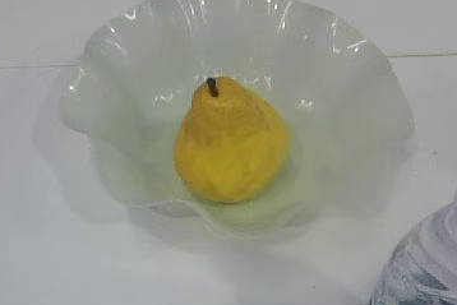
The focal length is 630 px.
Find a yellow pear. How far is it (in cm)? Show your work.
Location: (232, 137)
Edges: (204, 198), (256, 94)
Size in the image = sqrt((256 - 204)**2 + (198 - 94)**2) = 116 px
Actual size ~ 7.0 cm
Distance = focal length * actual size / size in the image = 630 * 7.0 / 116 = 38.0 cm
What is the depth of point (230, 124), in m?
0.358
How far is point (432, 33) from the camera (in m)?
0.542
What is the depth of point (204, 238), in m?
0.399
